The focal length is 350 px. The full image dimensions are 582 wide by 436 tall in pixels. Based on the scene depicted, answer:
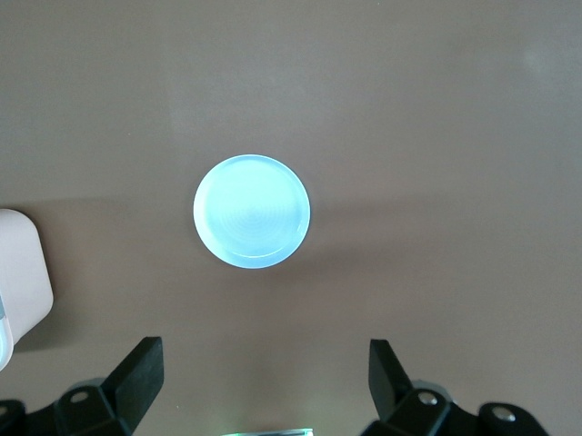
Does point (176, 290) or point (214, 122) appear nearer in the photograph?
point (214, 122)

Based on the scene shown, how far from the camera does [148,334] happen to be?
62.0cm

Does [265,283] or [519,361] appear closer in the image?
[265,283]

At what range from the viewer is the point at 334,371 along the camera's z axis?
64.0cm

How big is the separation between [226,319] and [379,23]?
537 mm

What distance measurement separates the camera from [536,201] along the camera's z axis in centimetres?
58.1

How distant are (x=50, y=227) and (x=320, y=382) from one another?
0.540 m

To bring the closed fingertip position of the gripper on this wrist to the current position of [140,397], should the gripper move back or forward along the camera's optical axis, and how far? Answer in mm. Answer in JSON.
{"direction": "back", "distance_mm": 36}

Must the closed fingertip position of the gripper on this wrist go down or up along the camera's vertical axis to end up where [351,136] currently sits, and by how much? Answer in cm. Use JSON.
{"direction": "up", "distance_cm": 19.0}

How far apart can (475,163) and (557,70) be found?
182 millimetres

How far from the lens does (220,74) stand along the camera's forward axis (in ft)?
1.748

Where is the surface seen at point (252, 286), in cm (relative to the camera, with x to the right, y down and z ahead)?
(-7.0, 11.5, 60.4)

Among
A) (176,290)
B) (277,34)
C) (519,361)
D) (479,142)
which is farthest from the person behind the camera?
(519,361)

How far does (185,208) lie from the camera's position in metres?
0.574

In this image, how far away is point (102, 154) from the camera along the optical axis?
0.554 m

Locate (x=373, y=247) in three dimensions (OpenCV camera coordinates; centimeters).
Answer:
(13.5, 4.7, 59.3)

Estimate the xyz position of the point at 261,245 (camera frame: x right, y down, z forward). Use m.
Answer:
(-0.053, 0.044, 0.585)

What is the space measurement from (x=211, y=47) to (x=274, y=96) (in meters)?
0.117

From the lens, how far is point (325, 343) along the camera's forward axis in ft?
2.062

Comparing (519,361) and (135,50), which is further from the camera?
(519,361)

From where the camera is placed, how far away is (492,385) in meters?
0.653

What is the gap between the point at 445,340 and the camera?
2.072 feet

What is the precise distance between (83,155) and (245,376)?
46.8 centimetres

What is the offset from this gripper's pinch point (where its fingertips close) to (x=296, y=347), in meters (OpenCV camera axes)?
(0.016, 0.170, 0.465)

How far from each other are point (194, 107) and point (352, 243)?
33.4cm

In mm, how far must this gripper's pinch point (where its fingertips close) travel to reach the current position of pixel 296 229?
415

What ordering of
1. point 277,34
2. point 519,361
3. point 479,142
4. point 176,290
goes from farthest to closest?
point 519,361
point 176,290
point 479,142
point 277,34
